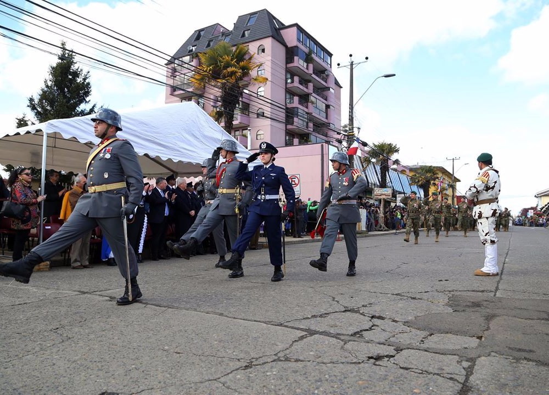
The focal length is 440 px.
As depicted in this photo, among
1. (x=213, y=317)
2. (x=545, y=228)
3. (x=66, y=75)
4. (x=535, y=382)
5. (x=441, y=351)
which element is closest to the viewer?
(x=535, y=382)

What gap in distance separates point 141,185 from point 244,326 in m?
1.89

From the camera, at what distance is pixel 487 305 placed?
188 inches

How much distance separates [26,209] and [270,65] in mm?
41845

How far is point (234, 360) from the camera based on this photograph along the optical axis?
300 centimetres

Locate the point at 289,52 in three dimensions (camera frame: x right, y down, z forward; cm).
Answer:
(168, -1606, 4912)

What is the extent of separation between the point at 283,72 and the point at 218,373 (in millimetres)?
47852

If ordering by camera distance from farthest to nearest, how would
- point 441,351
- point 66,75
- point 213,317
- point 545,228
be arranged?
point 545,228 > point 66,75 > point 213,317 > point 441,351

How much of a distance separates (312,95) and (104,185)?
4932 centimetres

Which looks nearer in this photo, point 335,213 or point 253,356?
point 253,356

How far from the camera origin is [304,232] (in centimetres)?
2047

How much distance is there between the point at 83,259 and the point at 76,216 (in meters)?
4.03

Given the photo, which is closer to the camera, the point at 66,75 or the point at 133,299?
the point at 133,299

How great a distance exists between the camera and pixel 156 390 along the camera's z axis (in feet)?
8.29

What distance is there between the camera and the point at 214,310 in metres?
4.44

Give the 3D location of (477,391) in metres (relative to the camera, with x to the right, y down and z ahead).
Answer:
(1.14, 1.09, 2.49)

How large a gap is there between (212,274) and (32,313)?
316 cm

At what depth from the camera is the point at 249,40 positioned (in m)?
48.2

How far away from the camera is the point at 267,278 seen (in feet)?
22.1

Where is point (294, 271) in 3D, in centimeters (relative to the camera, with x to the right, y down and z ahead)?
(34, 127, 755)

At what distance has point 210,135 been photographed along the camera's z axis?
13562 millimetres

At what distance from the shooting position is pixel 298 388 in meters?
2.54

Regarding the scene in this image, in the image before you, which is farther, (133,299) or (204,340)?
(133,299)
